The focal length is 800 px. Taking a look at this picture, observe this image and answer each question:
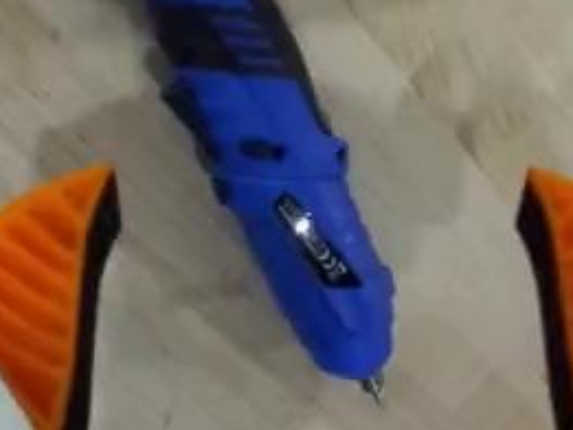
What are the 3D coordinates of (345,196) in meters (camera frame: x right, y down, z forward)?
(0.023, -0.007, 0.315)

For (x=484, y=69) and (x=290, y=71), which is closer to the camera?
(x=290, y=71)

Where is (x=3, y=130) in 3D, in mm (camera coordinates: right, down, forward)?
(-109, -33, 312)

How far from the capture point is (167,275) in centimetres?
34.7

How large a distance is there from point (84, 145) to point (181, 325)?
90 mm

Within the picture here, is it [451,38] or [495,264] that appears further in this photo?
[495,264]

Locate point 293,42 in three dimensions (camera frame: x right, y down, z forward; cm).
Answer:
(0.3, -6.5, 30.1)

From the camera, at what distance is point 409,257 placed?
0.376 metres

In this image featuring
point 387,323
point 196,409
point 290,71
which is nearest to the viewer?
point 290,71

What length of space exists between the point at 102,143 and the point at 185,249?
5.8cm

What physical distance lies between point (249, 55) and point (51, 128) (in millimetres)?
87

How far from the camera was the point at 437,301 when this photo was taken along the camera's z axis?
1.271 ft

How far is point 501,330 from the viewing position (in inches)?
15.83

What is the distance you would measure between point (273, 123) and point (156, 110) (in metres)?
0.056

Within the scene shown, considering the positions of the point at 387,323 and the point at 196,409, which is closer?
the point at 387,323

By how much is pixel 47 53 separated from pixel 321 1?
112 mm

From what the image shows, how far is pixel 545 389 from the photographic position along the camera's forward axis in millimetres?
421

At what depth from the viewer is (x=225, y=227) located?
1.141 feet

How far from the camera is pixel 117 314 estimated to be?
0.347m

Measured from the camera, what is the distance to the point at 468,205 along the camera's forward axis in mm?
376

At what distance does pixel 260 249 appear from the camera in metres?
0.319

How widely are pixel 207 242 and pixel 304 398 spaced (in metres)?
0.093

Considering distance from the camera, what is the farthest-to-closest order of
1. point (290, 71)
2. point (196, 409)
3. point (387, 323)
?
point (196, 409) > point (387, 323) > point (290, 71)
